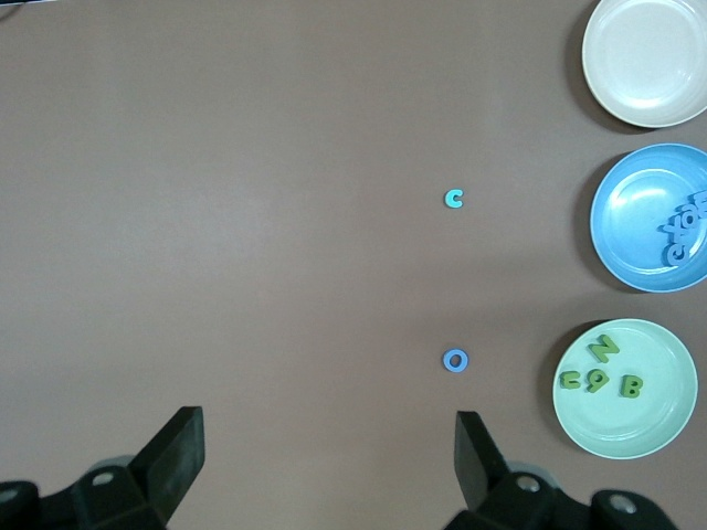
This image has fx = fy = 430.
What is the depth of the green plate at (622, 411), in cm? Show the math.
True size ≈ 19.6 cm
Edges: (625, 319), (625, 458)
Size in pixels = 458 − 319 = 139 px
Distance from the camera = focal length × true size / size in pixels = 430 × 19.6 / 139 = 60.6 cm
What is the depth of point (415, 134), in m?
0.58
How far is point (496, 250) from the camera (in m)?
0.59
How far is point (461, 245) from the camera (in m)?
0.59
